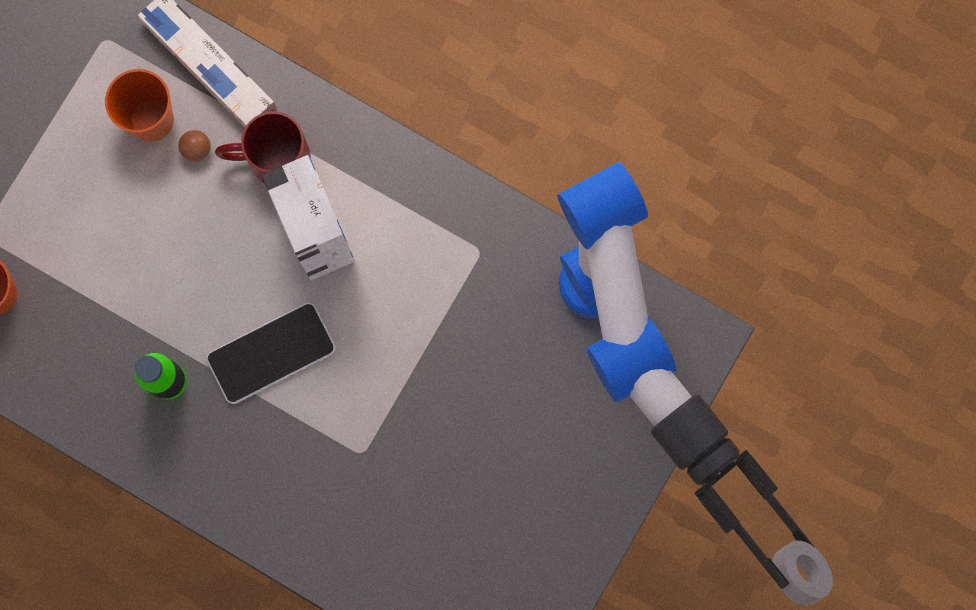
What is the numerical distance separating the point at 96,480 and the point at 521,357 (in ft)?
3.023

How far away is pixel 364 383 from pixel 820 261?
970 millimetres

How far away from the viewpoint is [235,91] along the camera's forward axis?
2.236 meters

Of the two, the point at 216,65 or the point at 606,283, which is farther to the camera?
the point at 216,65

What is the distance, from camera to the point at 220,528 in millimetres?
2195

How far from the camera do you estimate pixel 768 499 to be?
1.898 metres

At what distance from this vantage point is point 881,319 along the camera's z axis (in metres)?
2.877

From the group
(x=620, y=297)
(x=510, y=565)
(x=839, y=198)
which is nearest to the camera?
(x=620, y=297)

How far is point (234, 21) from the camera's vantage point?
295.1cm

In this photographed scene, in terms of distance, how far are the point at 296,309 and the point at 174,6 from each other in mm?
407

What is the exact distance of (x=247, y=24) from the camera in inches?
116.13

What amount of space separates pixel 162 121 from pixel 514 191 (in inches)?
17.24

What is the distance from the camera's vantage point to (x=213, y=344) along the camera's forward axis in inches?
87.69

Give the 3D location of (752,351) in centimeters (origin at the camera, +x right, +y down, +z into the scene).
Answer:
(41.9, 7.4, 286.9)

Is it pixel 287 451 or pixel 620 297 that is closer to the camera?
pixel 620 297

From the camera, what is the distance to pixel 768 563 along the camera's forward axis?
6.026 ft

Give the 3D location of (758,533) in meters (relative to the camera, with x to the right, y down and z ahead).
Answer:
(0.421, 0.356, 2.827)
